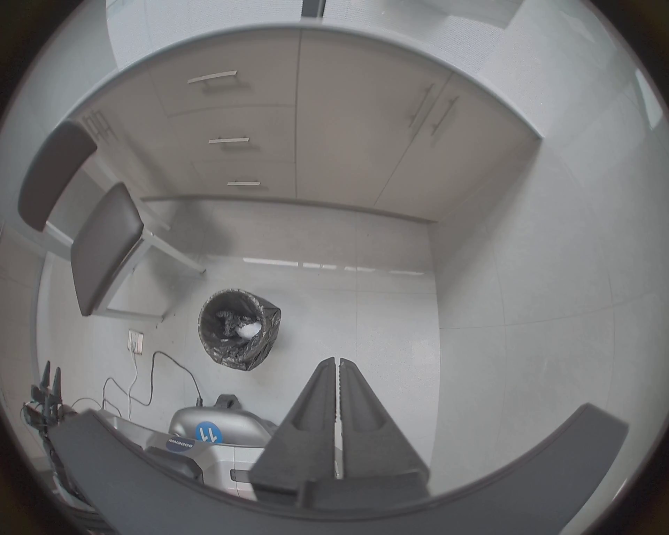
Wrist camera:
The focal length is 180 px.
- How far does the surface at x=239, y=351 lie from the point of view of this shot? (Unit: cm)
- 49.4 cm from the camera.
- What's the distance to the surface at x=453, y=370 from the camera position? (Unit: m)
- Depth: 0.721 m.
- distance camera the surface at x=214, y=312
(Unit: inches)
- It's roughly 21.5 in from the lens.
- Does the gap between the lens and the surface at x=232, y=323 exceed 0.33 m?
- Yes
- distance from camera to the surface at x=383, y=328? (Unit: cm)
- I'd estimate 82.6 cm.
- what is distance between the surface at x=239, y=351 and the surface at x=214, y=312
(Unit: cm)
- That's roughly 16.8 cm.
